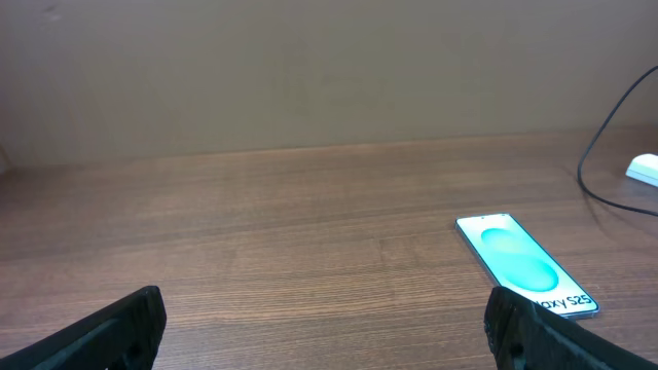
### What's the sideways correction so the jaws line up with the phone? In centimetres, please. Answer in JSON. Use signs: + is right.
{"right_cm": 18.8}

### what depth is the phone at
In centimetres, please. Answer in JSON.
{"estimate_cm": 32.2}

